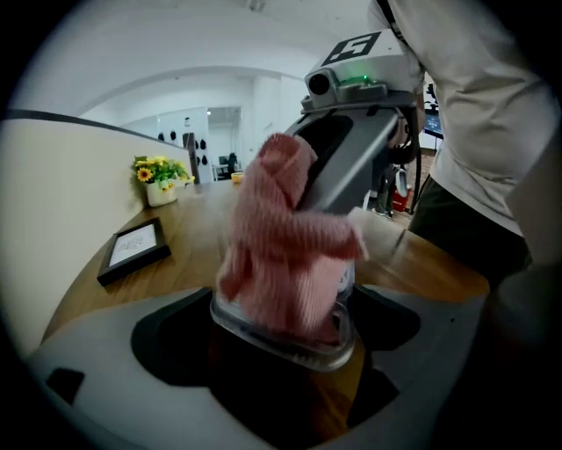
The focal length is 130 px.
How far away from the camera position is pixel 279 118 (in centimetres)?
168.4

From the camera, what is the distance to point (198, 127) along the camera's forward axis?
8.258 ft

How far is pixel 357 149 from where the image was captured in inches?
2.83

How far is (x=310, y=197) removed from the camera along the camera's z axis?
0.074 m

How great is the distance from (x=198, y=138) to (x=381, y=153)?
393.1 centimetres

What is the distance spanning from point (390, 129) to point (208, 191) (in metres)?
0.599

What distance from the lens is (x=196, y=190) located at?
1.752ft

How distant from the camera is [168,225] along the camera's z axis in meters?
0.231

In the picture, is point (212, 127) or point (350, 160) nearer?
point (350, 160)

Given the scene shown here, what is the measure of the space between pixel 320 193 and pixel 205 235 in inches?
8.11

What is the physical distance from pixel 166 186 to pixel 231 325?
1.549 ft

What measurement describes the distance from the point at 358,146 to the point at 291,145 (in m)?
0.048

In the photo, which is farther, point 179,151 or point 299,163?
point 179,151

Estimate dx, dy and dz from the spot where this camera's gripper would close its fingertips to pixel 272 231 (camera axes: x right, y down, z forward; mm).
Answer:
(-12, -50, -59)

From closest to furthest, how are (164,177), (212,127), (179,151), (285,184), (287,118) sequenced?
(285,184) → (164,177) → (179,151) → (287,118) → (212,127)

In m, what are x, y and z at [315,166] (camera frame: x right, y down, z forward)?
(0.022, -0.037, 0.083)

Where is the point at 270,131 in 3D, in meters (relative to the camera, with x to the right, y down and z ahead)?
(-0.215, -1.595, 2.038)

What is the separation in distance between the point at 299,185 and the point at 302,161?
13mm

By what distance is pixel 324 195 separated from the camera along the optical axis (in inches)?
2.75

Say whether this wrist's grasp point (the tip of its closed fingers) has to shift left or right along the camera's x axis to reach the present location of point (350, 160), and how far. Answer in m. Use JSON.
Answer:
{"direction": "right", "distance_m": 0.034}

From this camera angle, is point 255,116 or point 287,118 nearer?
point 287,118

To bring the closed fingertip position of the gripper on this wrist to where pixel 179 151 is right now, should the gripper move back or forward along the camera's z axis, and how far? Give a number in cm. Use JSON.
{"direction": "forward", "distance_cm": 63.1}

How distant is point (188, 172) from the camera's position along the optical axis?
1.376 ft

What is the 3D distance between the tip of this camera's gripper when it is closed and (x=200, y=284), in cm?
9.5

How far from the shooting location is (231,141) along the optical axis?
3.406 meters

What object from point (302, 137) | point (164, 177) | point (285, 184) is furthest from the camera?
point (164, 177)

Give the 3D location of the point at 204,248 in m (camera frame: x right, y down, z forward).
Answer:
(-0.114, 0.038, 0.172)
